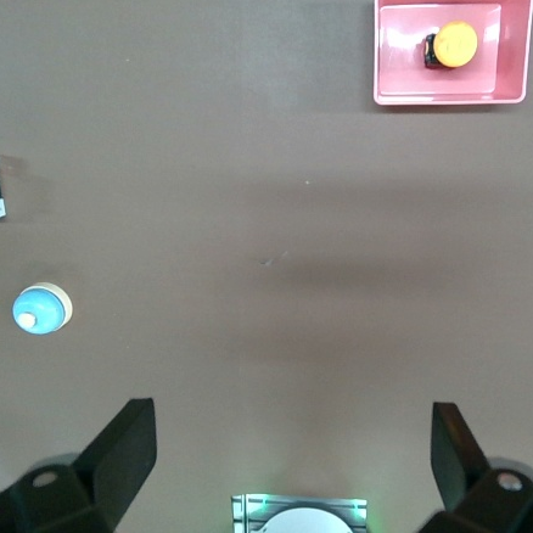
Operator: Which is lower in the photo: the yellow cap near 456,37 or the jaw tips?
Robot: The jaw tips.
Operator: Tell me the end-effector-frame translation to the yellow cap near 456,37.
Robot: Right 129 mm, up 215 mm and forward 286 mm.
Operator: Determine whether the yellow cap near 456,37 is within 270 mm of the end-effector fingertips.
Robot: No.
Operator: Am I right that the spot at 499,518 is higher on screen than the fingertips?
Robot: No.
